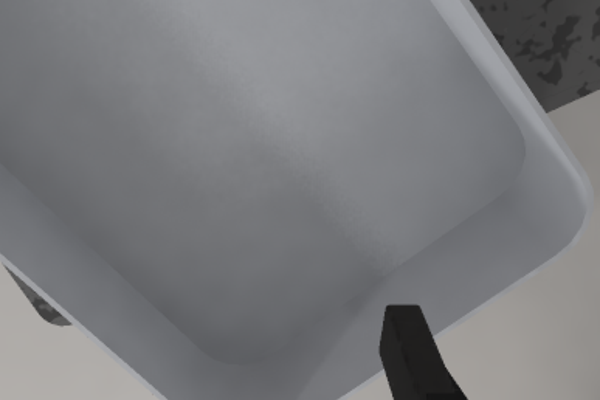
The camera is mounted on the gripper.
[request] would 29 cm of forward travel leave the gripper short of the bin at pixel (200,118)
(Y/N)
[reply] N
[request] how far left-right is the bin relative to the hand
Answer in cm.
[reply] That's 0.7 cm to the right.
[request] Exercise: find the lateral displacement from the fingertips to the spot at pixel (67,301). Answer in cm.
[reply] Looks like 4.3 cm to the left.
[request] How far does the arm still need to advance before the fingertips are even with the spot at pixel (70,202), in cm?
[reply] 14.4 cm more.
